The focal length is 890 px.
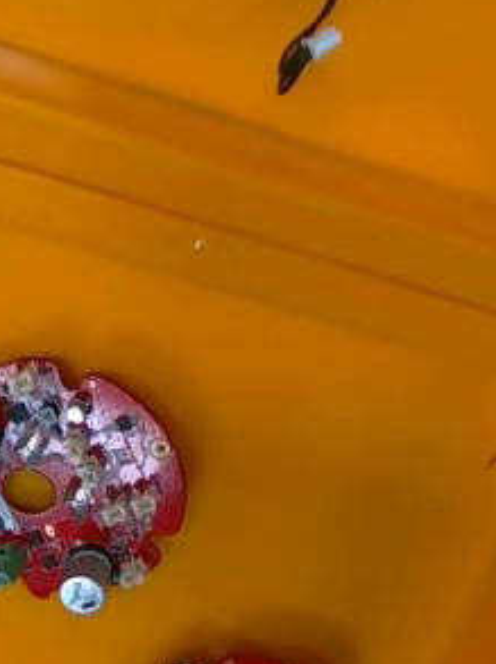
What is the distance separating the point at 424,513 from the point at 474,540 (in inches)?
0.94

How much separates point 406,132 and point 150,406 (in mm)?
121

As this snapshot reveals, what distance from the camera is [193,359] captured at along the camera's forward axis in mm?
296

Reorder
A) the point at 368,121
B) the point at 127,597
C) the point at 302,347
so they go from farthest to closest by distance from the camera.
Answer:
the point at 127,597
the point at 302,347
the point at 368,121

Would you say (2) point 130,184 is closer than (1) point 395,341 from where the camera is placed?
Yes

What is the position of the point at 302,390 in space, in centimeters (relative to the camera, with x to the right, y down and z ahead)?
(1.8, 2.0, 30.5)

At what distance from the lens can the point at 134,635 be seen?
334 mm

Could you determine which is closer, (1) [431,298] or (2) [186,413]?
(1) [431,298]

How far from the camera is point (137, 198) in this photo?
0.699 feet

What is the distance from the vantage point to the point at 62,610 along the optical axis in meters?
0.327

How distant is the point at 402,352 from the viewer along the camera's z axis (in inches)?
11.98

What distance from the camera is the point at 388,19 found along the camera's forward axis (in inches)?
10.50

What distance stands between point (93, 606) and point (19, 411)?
0.072 meters

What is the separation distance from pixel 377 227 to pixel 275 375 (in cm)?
9.2

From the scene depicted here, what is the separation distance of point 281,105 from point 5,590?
0.648 feet

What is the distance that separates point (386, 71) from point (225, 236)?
91mm

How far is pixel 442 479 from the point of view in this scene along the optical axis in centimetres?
32.4

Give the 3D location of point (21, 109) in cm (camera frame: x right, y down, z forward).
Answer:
(-5.2, -5.1, 20.3)

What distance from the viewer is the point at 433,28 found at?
0.269 metres

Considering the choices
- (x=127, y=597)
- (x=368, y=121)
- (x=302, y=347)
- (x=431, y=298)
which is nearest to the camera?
(x=431, y=298)

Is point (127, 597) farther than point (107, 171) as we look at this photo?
Yes

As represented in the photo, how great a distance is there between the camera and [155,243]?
0.217 meters

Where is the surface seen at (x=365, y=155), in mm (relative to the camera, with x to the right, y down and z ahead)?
(36, -55, 280)
